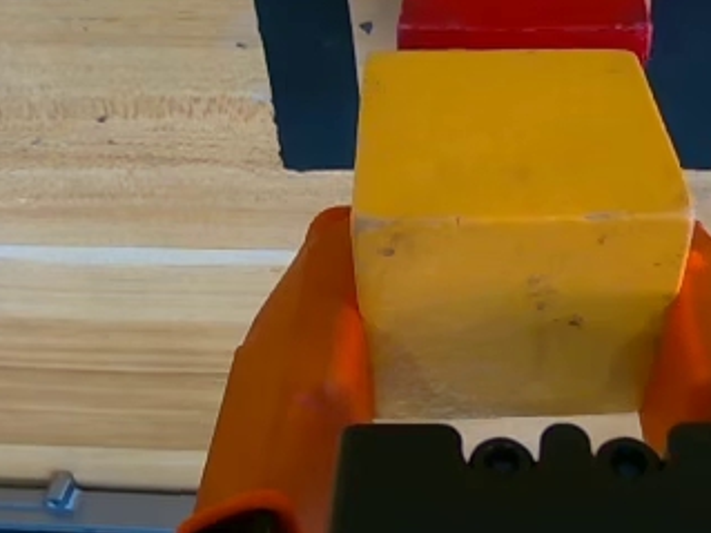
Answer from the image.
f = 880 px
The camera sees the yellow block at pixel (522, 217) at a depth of 10.5 centimetres.
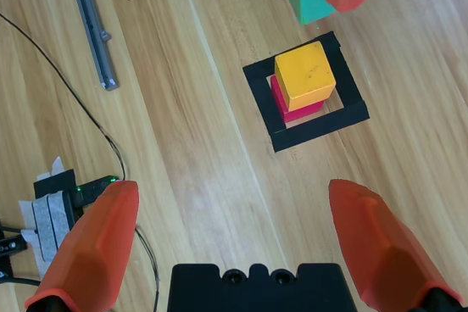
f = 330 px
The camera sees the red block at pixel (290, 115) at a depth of 32.9 centimetres.
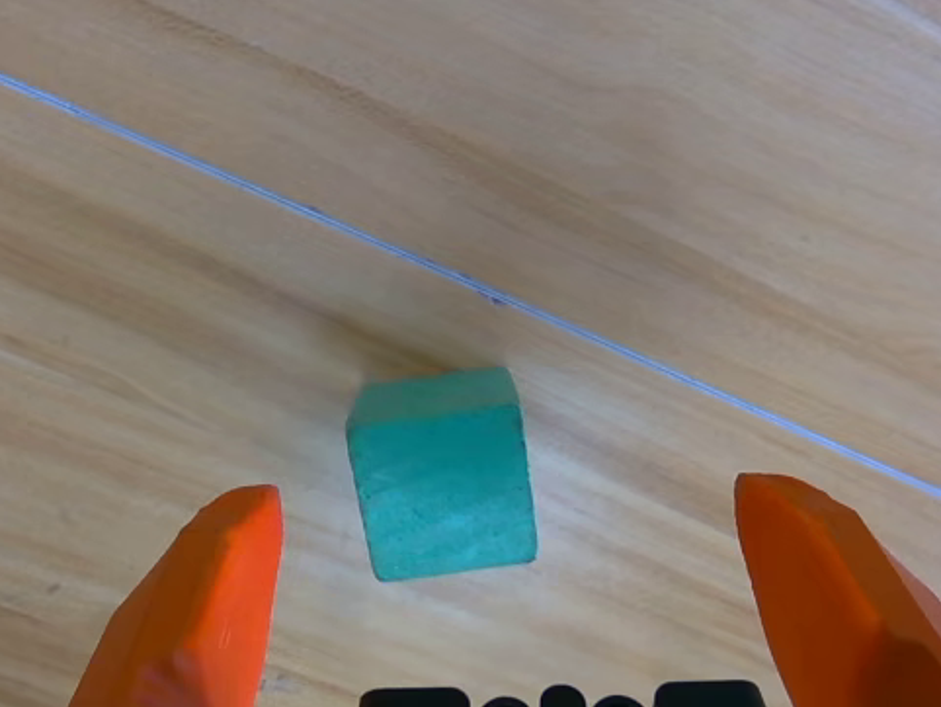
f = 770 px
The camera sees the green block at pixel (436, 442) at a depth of 17.5 centimetres.
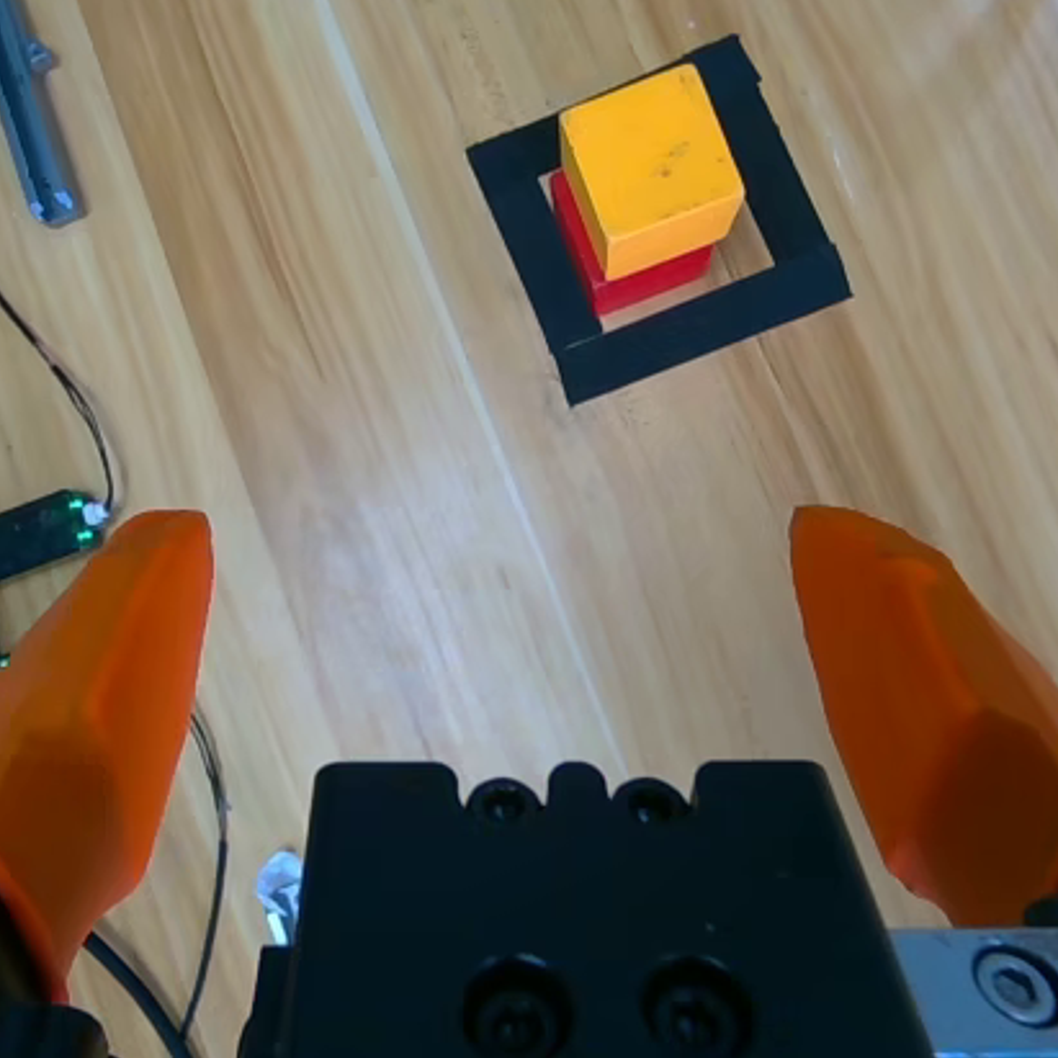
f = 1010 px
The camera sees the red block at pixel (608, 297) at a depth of 33.9 centimetres.
